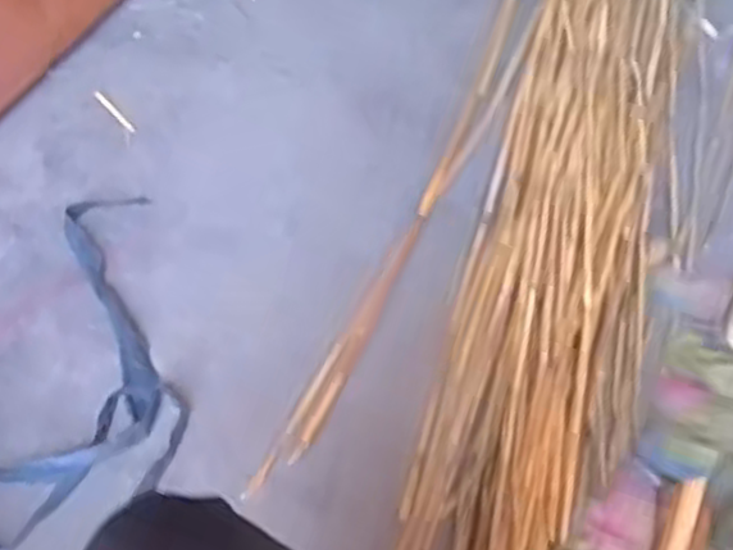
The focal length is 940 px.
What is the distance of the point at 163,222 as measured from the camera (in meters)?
1.152

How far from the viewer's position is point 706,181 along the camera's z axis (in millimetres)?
1225

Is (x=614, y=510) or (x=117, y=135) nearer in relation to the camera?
(x=614, y=510)

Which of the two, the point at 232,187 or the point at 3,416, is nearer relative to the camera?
the point at 3,416

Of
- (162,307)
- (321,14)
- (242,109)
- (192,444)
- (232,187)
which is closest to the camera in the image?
(192,444)

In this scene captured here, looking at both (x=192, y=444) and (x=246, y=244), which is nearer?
(x=192, y=444)

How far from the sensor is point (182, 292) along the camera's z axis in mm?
1081

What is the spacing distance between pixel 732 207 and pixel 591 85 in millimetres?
242

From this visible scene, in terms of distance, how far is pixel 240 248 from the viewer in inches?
44.04

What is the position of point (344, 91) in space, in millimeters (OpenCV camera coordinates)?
(-33, -266, 1349)

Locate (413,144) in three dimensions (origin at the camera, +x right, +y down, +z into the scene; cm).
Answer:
(6.0, -17.3, 124.3)

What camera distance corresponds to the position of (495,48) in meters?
1.365

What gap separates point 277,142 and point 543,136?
34.7 cm

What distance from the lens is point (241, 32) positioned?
1.441 meters

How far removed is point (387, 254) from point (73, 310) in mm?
370

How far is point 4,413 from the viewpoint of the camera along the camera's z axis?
976mm

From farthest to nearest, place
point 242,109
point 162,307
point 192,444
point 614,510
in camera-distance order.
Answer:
point 242,109
point 162,307
point 192,444
point 614,510

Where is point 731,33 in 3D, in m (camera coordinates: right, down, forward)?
(0.522, -0.351, 1.398)

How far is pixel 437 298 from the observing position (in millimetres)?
1060

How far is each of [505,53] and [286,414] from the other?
0.654m

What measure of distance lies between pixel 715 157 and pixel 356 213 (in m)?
0.471

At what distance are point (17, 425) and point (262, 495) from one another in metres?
0.272

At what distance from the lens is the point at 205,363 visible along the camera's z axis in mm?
1025
